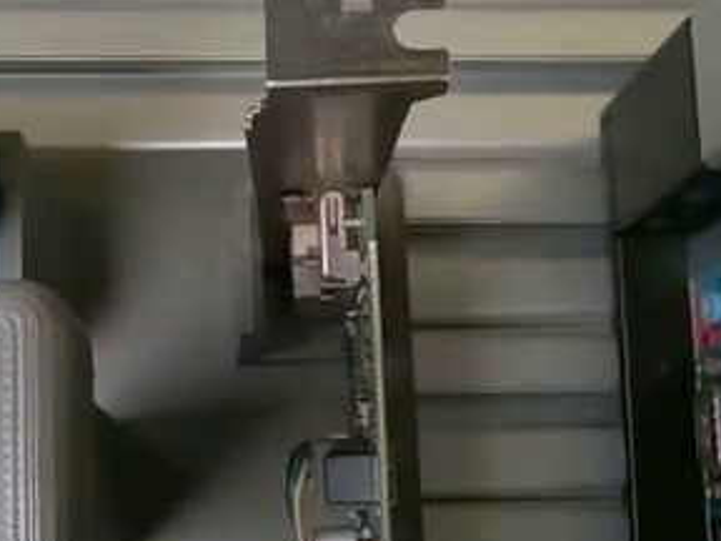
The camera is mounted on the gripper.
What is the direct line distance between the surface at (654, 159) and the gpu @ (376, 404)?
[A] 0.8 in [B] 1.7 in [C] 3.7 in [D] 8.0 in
C
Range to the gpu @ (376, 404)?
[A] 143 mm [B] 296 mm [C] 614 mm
A
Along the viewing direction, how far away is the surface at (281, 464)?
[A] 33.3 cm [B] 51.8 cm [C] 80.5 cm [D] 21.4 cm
D
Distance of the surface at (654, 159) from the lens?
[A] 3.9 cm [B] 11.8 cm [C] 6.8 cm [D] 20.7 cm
D
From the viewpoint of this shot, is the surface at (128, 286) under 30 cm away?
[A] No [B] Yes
B
